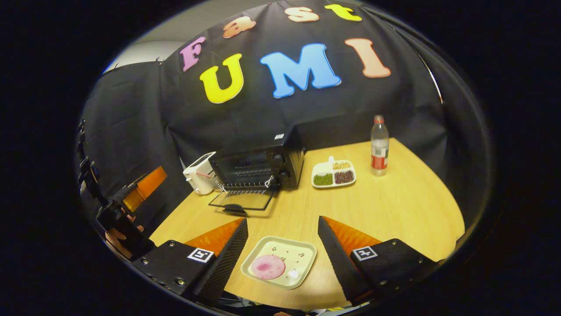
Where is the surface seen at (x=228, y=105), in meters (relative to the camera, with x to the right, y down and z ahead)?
(-0.292, -0.347, 0.672)

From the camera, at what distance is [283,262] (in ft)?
0.707

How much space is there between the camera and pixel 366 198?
0.328 meters

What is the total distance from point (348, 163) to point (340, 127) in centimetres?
22.3

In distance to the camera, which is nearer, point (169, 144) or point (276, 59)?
point (276, 59)

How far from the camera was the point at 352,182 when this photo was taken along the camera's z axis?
39.6 centimetres

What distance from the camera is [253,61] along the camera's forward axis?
1.722 ft

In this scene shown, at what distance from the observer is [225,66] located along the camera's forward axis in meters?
0.554

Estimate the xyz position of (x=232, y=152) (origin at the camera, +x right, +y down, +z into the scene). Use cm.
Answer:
(-17.9, -3.7, 47.9)

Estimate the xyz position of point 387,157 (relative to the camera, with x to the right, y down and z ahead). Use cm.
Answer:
(33.6, -1.2, 35.7)

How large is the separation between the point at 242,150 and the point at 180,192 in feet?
3.738

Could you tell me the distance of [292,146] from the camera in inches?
18.56

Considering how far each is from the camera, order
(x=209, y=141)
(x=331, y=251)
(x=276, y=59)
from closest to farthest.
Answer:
(x=331, y=251), (x=276, y=59), (x=209, y=141)

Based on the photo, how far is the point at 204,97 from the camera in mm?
675

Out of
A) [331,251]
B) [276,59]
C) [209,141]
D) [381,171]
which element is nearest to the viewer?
[331,251]

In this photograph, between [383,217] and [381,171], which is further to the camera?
[381,171]

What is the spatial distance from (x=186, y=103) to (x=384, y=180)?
1.160 meters

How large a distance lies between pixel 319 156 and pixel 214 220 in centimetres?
54.3

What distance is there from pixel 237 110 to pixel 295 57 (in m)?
0.434

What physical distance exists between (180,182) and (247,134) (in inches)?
35.30

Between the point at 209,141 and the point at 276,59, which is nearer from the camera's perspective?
the point at 276,59

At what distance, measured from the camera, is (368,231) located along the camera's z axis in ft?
0.754

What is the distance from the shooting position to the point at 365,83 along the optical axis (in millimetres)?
467
